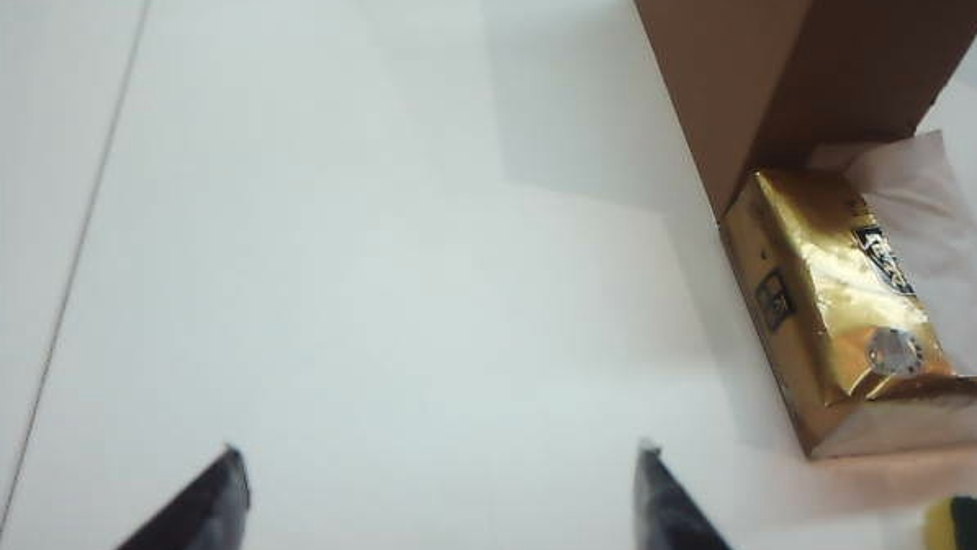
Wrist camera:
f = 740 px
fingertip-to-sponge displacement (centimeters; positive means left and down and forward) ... (-20, +20, +13)
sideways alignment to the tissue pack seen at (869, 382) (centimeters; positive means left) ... -16
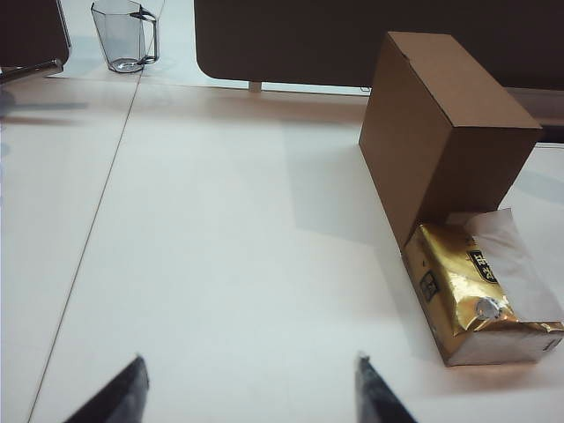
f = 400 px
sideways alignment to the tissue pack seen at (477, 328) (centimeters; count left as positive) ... -17
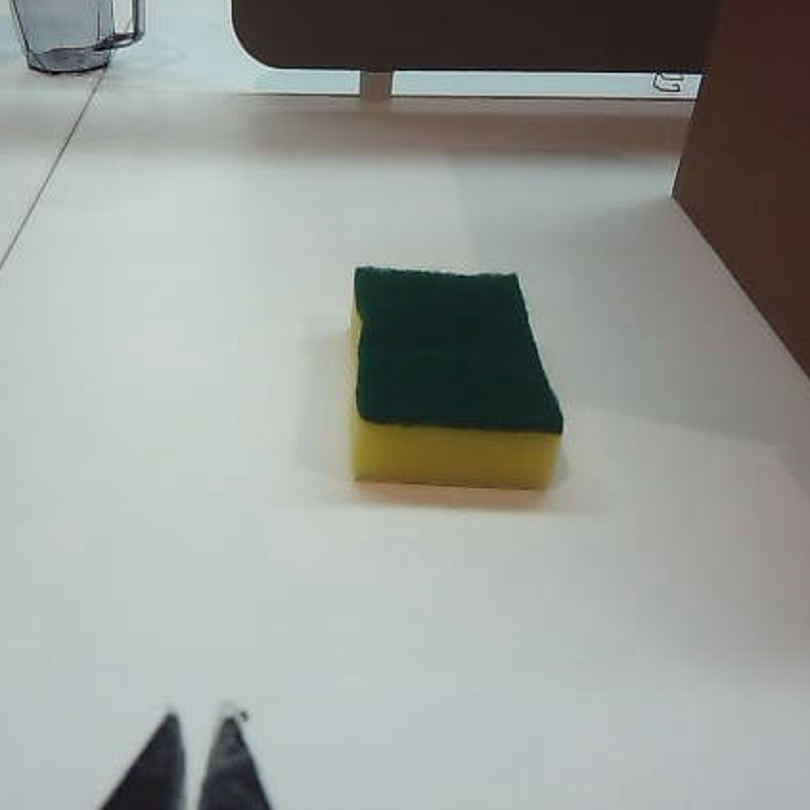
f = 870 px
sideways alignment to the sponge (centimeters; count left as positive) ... -7
